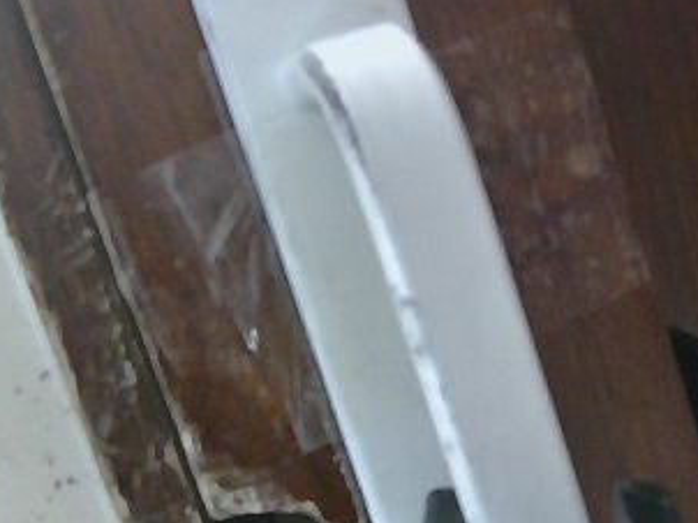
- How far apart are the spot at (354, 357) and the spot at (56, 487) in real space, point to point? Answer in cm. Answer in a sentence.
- The spot at (56, 487) lies at a distance from the spot at (354, 357) of about 6.0 cm.
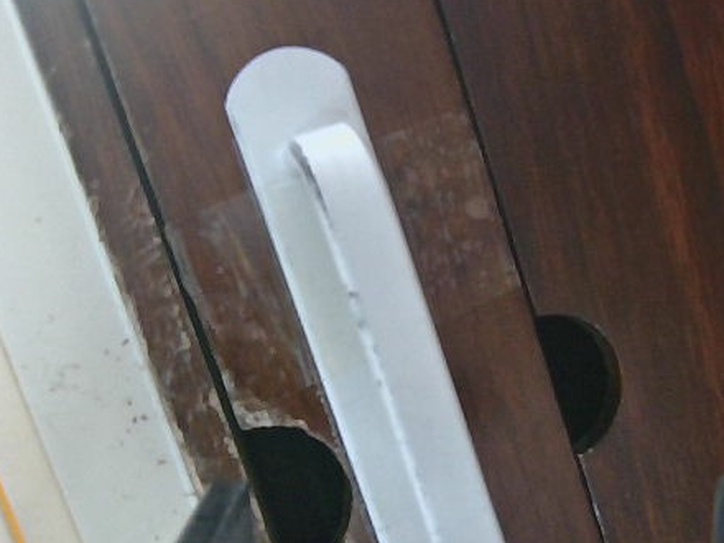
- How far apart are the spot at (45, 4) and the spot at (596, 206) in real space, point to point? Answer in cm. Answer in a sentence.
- The spot at (596, 206) lies at a distance from the spot at (45, 4) of about 13.9 cm.
